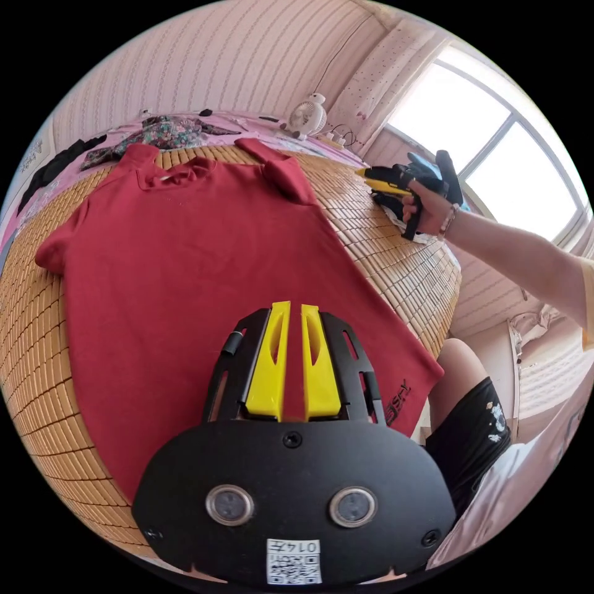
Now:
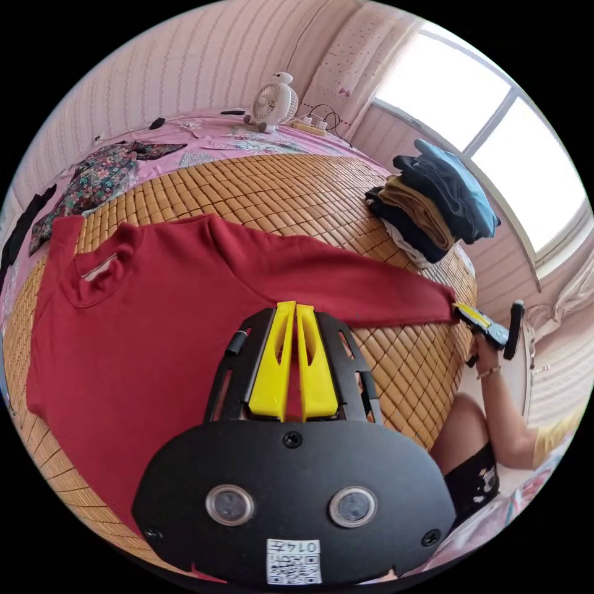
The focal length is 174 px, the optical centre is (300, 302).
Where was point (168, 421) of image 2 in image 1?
[237, 250]
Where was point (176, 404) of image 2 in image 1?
[247, 242]
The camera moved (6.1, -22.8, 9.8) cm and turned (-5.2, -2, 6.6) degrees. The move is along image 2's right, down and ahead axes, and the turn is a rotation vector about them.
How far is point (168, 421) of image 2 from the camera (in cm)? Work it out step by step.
Match in image 1: (237, 250)
Lens distortion: too large to triangulate
Estimated depth ≈ 14.1 cm
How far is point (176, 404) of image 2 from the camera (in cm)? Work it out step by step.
Match in image 1: (247, 242)
Lens distortion: too large to triangulate
Estimated depth ≈ 15.3 cm
